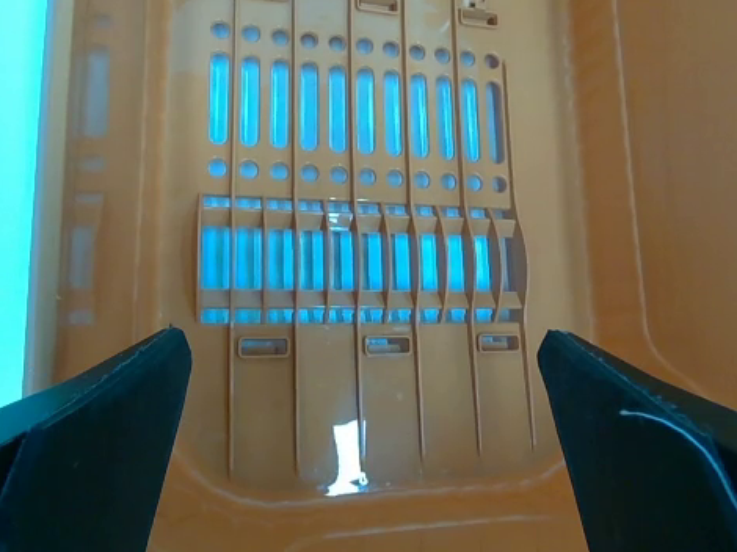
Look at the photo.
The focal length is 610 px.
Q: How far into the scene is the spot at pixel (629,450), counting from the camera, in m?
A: It's 0.102 m away.
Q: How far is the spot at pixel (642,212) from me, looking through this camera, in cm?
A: I'd say 32.4 cm.
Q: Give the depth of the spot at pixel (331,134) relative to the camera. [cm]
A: It's 33.1 cm away.
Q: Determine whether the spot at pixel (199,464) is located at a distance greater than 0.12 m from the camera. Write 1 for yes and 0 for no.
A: 1
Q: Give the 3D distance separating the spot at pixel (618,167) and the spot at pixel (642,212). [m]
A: roughly 0.033 m
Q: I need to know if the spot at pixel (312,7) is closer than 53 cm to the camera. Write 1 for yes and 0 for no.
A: 1
